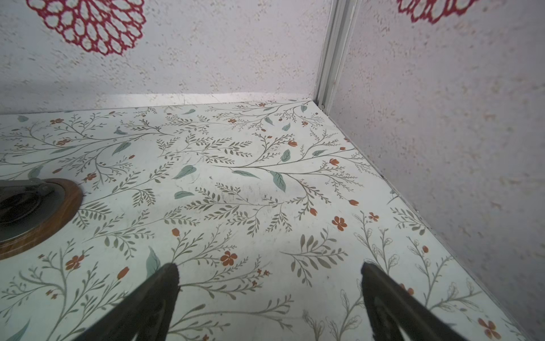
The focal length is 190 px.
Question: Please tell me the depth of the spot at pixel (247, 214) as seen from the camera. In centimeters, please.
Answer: That's 22.1 cm.

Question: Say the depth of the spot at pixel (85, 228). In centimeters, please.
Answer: Looks like 19.6 cm.

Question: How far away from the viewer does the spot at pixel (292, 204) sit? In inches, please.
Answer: I'd say 9.3 in.

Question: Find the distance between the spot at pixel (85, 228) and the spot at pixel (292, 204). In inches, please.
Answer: roughly 8.7 in

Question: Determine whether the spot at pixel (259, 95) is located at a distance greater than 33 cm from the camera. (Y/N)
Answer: Y

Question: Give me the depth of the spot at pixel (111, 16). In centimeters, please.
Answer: Depth: 33.3 cm.

